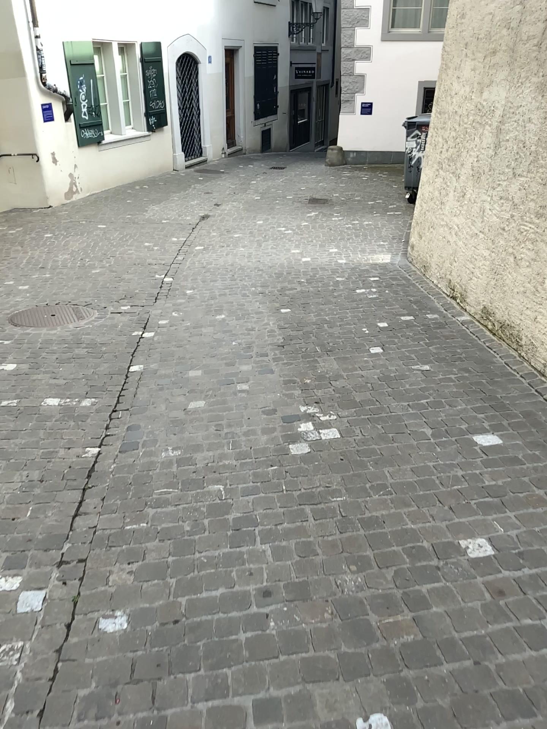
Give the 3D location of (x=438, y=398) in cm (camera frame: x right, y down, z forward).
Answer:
(94, 24, 341)

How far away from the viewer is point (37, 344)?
4570 mm

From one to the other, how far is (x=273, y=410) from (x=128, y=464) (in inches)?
34.6

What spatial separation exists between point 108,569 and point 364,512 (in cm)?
101

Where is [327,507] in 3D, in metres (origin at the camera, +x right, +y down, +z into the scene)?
(0.23, 0.62, 2.49)

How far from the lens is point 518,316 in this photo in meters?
3.85

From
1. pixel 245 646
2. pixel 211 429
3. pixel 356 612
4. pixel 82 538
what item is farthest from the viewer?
pixel 211 429

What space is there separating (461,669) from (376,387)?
202 centimetres

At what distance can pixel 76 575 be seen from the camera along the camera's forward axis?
216cm

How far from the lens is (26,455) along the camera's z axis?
299 cm

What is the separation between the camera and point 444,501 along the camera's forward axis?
2.48 m

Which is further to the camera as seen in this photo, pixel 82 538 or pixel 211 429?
pixel 211 429

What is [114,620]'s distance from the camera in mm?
1939

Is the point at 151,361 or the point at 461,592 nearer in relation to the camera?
the point at 461,592

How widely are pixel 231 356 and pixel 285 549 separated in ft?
7.11

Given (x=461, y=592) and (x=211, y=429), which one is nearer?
(x=461, y=592)

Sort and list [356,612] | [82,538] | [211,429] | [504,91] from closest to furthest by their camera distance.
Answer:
[356,612], [82,538], [211,429], [504,91]

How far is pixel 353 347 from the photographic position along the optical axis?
4.26 m

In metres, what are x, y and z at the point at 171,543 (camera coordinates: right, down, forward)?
(-0.39, 0.72, 2.31)

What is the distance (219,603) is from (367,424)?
143 cm

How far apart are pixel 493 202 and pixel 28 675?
3951 millimetres

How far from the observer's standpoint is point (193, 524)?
2.43m

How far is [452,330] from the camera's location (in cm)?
450
